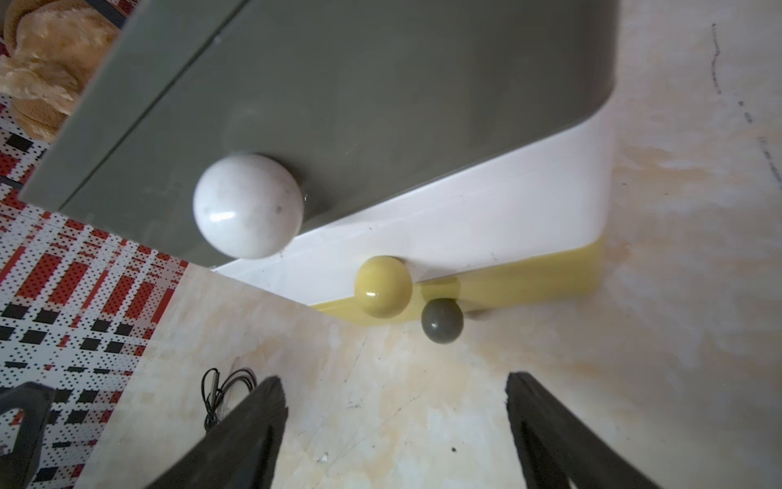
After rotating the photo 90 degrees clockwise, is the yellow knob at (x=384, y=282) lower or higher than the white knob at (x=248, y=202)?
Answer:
lower
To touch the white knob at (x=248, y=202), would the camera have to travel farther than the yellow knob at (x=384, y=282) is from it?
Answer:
no
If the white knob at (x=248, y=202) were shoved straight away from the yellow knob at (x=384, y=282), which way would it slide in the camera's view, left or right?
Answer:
left
